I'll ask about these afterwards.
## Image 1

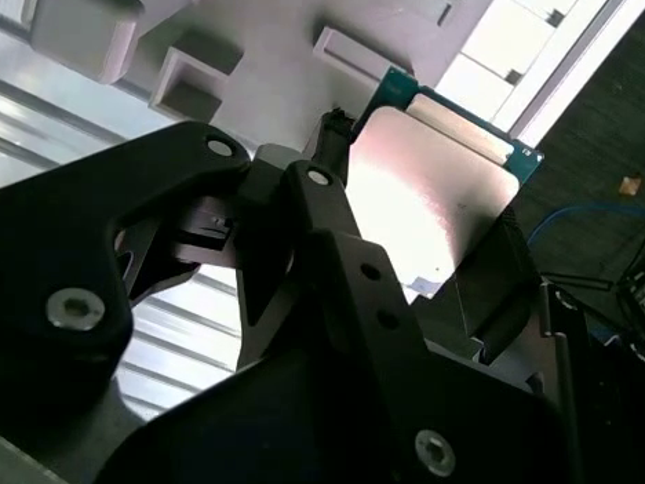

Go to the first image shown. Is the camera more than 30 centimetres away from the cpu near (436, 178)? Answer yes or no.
no
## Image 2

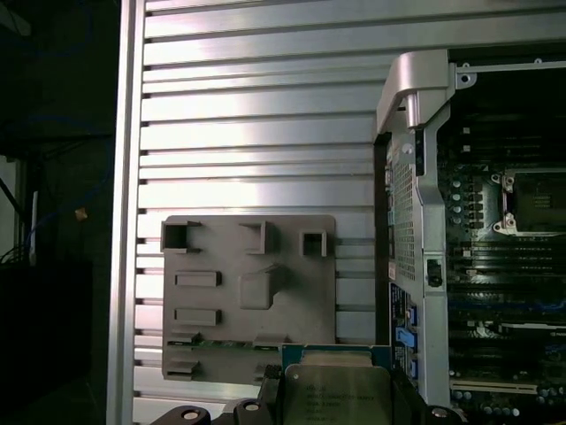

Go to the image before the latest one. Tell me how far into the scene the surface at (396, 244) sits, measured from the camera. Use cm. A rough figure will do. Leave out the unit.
15
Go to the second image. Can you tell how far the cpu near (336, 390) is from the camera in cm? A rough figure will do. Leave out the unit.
13
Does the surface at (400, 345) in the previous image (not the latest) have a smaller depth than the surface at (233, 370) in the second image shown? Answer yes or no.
yes
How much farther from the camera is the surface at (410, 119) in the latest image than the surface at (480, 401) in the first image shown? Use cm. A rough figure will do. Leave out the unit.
18
